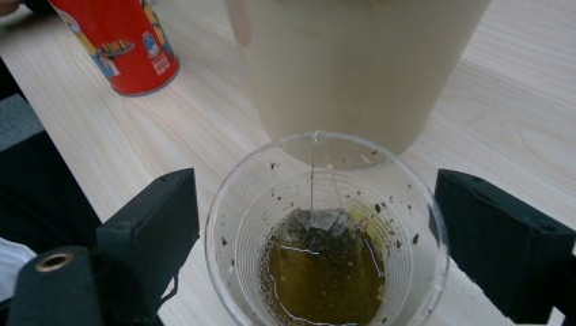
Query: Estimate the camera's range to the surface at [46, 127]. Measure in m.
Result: 0.26 meters
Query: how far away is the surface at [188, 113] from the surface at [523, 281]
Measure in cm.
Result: 25 centimeters
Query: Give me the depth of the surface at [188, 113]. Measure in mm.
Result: 255 millimeters
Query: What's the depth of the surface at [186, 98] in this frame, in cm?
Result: 27 centimeters
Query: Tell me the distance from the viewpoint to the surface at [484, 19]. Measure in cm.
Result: 30 centimeters
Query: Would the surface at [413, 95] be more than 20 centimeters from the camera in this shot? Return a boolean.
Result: false
